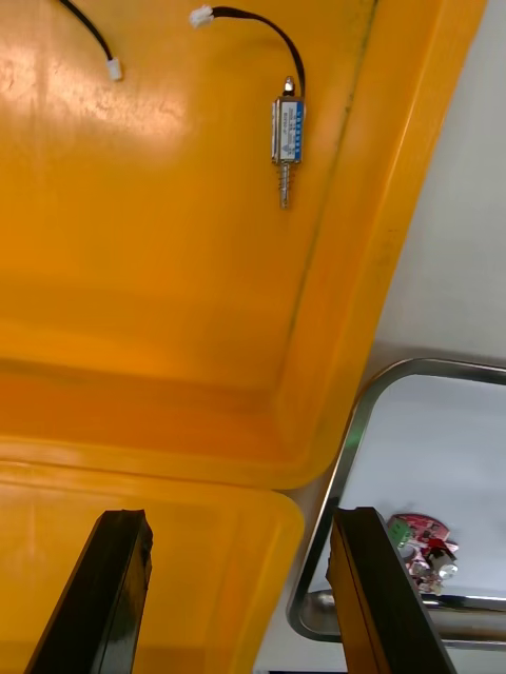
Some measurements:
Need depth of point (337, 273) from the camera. 0.203 m
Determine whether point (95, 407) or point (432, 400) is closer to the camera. Point (95, 407)
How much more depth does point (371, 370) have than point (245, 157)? 0.054 m
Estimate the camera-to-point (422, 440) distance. 0.296 m
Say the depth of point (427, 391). 0.281 m
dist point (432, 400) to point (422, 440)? 0.033 m
